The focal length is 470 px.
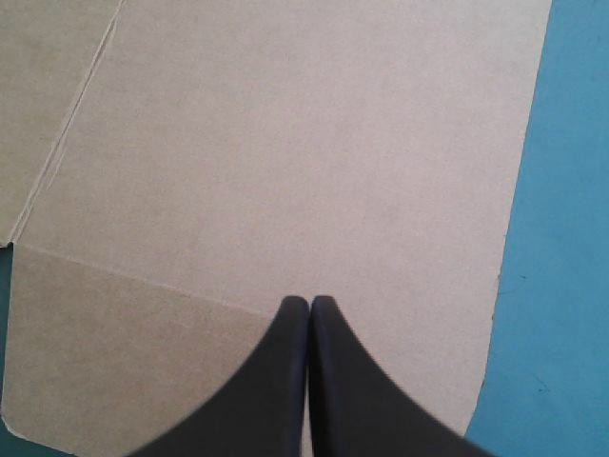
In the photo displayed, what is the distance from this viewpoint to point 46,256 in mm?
276

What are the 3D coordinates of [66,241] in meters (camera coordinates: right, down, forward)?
(-0.139, 0.021, 0.279)

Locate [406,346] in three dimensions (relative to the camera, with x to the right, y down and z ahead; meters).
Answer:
(0.060, 0.081, 0.273)

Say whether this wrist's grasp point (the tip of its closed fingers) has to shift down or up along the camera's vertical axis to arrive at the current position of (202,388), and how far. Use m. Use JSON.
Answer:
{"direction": "down", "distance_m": 0.069}

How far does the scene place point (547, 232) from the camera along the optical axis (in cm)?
29.2

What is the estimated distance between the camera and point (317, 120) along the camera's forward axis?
0.304 metres

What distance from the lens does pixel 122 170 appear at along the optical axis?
0.291 metres

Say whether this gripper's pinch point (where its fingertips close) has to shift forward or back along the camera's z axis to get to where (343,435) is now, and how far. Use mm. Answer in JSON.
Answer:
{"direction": "back", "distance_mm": 58}

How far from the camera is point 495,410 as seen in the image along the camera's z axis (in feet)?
0.875

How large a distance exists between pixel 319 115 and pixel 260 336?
0.143m

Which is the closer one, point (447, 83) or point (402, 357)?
point (402, 357)

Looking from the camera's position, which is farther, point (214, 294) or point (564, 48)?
point (564, 48)

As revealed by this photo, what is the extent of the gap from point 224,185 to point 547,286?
0.672 feet

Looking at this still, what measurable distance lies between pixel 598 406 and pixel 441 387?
0.091 metres

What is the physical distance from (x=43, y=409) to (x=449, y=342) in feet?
0.750

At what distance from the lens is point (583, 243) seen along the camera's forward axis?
0.291 m

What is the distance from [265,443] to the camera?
61 millimetres

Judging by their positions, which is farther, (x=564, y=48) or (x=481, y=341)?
(x=564, y=48)

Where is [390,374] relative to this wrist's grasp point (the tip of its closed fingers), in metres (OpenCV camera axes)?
(0.048, 0.063, 0.146)

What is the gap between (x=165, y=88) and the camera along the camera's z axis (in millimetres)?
305

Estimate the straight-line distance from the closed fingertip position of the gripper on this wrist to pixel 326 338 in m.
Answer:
0.028

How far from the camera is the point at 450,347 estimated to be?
0.274 m

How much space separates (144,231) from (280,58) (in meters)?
0.142

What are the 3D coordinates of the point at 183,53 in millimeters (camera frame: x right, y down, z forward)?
(-79, -101, 312)

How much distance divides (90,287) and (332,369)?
0.229 meters
